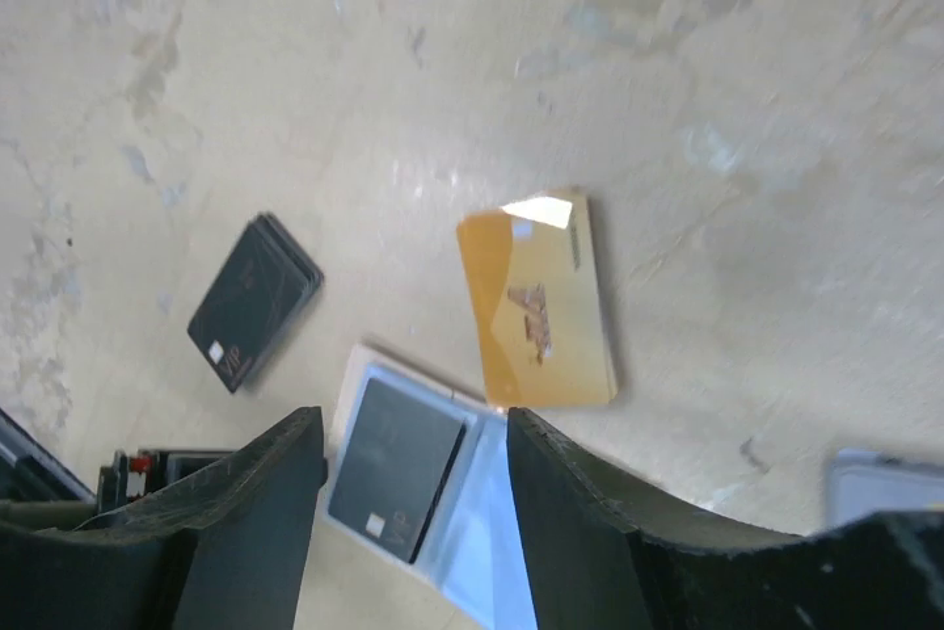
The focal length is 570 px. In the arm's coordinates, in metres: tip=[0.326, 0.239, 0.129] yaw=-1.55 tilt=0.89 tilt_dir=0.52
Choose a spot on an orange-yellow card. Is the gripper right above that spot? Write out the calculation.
Orange-yellow card: at (526, 242)
Going straight down, the gripper lands at: (542, 370)
Error right in the picture ≈ -0.007 m
Error up in the picture ≈ 0.054 m
Picture right, in the arm's axes = (cos(yaw), sin(yaw)) = (cos(-1.55), sin(-1.55)) = (0.021, -1.000)
Picture up, in the arm's axes = (-sin(yaw), cos(yaw)) = (1.000, 0.021)
Move = error right * picture right + error up * picture up = -0.007 * (0.021, -1.000) + 0.054 * (1.000, 0.021) = (0.054, 0.008) m
New position = tip + move = (0.326, 0.239) + (0.054, 0.008) = (0.380, 0.247) m
Distance to move = sqrt(0.054^2 + 0.008^2) = 0.055 m
Lined up (within 0.02 m)? 0.055 >= 0.02, so no
